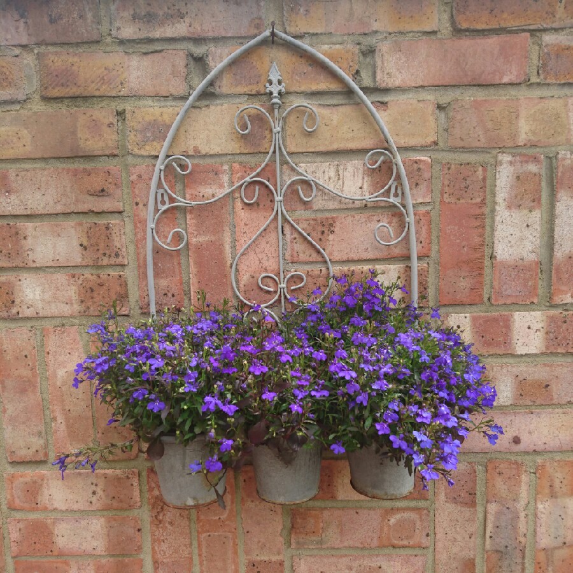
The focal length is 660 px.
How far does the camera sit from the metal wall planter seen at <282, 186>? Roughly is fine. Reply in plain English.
Close to 0.98 m.
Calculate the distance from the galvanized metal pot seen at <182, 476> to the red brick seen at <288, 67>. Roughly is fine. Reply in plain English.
roughly 0.60 m
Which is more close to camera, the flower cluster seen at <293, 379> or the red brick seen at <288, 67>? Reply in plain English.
Should be the flower cluster.
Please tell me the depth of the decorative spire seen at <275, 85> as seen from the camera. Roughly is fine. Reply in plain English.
0.96 m from the camera.
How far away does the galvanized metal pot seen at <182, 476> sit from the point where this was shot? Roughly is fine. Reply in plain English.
Close to 0.88 m.
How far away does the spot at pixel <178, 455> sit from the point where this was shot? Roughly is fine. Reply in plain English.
Looks like 0.87 m.
